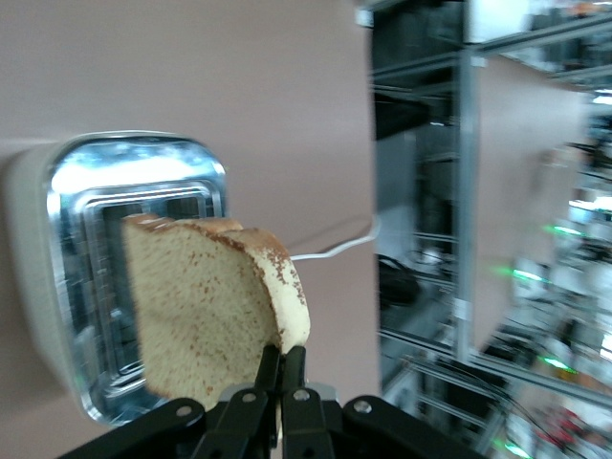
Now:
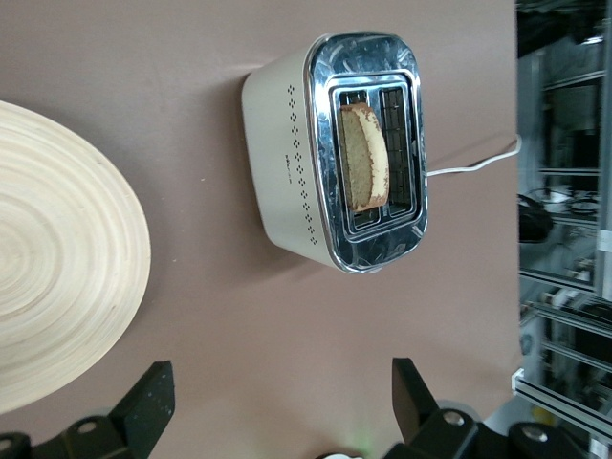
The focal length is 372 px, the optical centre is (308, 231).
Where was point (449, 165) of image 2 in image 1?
[301, 251]
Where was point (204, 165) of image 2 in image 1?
out of view
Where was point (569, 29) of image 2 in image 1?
[429, 117]
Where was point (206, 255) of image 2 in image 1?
out of view
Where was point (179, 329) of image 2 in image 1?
out of view
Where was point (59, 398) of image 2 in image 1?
out of view
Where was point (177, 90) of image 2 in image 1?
out of view
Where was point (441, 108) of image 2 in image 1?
[291, 193]
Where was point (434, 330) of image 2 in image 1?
hidden
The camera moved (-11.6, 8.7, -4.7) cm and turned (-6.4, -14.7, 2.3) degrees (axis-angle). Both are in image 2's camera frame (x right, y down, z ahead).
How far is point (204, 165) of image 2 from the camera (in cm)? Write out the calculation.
In image 1: out of view, so can't triangulate
Depth ≈ 47.2 cm
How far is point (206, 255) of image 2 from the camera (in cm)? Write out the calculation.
In image 1: out of view, so can't triangulate
Depth ≈ 49.0 cm
